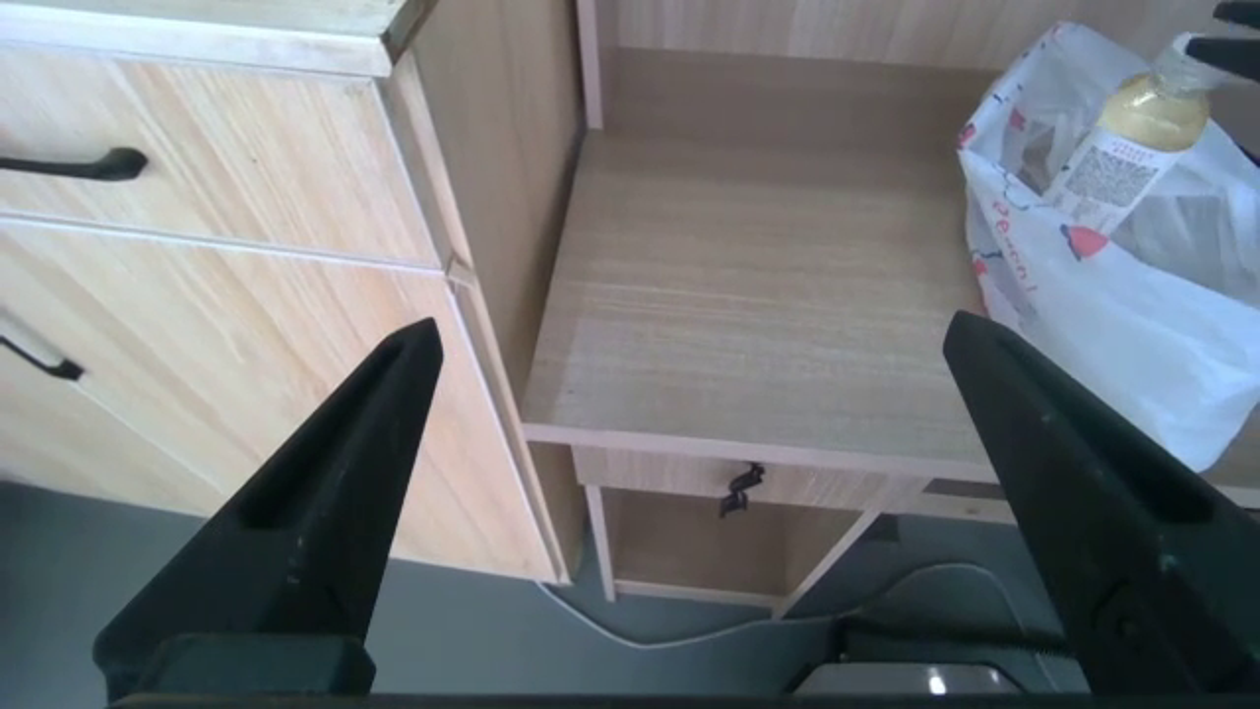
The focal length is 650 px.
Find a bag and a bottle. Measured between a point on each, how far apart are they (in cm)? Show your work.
Bag: at (1127, 304), depth ≈ 38.5 cm
Bottle: at (1152, 125), depth ≈ 41.3 cm
Difference in the image plane ≈ 12.4 cm
Depth difference = 41.3 - 38.5 = 2.8 cm
Distance = sqrt(difference in the image plane^2 + depth difference^2) = sqrt(12.4^2 + 2.8^2) = 12.7 cm
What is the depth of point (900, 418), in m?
0.439
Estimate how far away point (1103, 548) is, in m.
0.085
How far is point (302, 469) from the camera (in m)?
0.092
